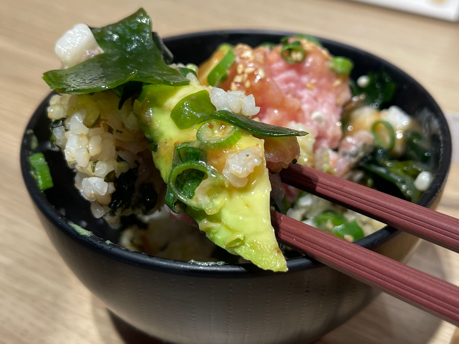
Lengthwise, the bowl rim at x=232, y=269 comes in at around 4.0 inches.
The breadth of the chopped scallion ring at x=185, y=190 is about 0.5 inches.
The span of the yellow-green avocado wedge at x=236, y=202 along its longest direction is 2.1 inches.
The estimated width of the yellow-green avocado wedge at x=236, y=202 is 0.9 inches.
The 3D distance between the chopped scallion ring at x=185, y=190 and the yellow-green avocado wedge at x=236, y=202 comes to 0.6 inches.
